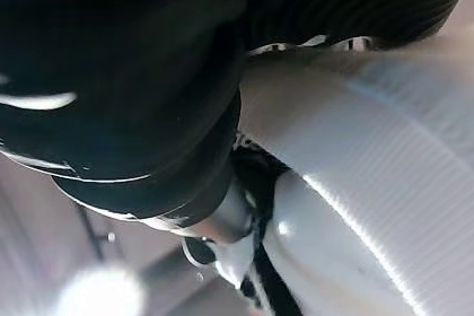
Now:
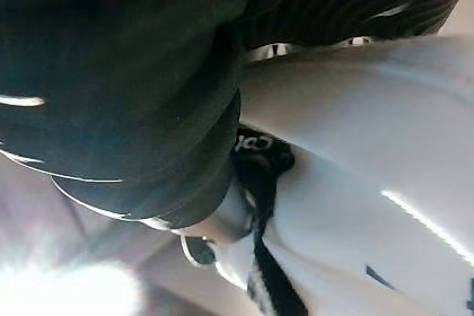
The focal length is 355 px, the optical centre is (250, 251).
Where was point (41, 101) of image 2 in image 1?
on the gripper
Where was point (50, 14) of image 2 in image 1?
on the gripper
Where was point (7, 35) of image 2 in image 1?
on the gripper
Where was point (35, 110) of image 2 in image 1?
on the gripper
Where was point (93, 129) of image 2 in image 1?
on the gripper
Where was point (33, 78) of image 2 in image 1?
on the gripper
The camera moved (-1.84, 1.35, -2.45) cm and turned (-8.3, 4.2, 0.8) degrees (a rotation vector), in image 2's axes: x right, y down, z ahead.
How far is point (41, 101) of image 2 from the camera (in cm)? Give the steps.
Match in image 1: it moves with the camera, so can't triangulate
Estimated depth ≈ 4.3 cm
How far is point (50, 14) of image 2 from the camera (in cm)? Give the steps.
Match in image 1: it moves with the camera, so can't triangulate
Estimated depth ≈ 3.2 cm
